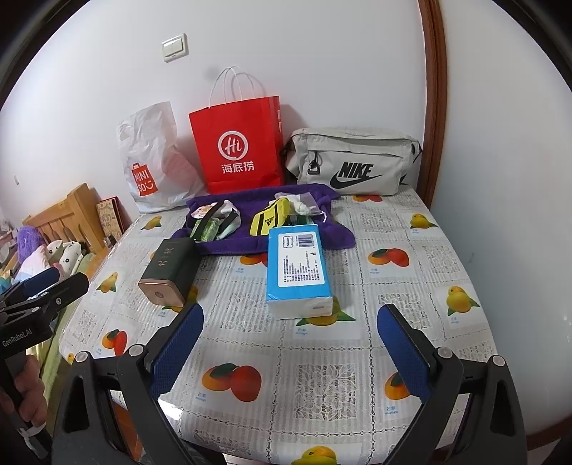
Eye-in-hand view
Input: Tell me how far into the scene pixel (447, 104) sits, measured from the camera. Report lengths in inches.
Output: around 17.6 in
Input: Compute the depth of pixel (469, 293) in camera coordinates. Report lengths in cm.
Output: around 29.9 cm
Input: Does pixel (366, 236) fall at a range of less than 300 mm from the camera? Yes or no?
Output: no
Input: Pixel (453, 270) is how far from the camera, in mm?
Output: around 349 mm
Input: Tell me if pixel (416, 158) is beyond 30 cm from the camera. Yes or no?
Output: yes
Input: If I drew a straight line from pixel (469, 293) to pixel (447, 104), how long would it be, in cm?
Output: around 56.0 cm
